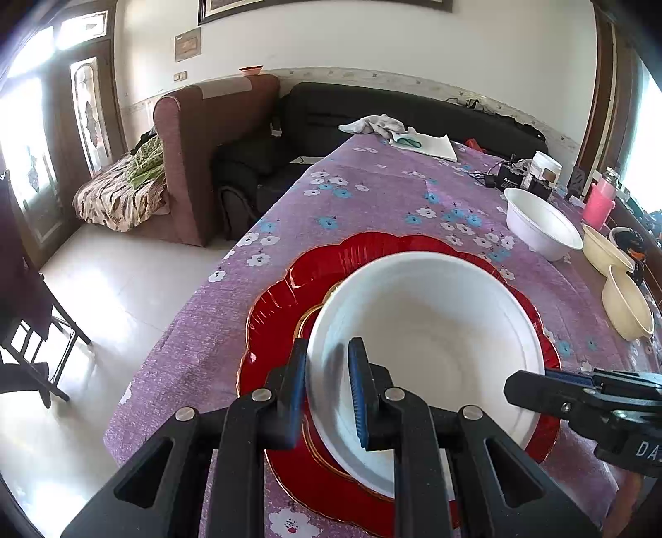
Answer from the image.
the spot at pixel (423,219) depth value ... 0.31 meters
range to the spot at pixel (370,74) ... 1.29 meters
estimated depth of the spot at pixel (274,104) ... 1.43 meters
depth to the spot at pixel (272,348) ... 0.13 meters
distance from the spot at pixel (370,74) to the spot at pixel (272,348) ... 1.85 meters
the spot at pixel (123,259) z-depth ... 1.30 meters
the spot at pixel (472,107) distance from lens ... 1.19 meters
true distance the spot at pixel (472,107) to the spot at pixel (125,213) ... 2.40 meters
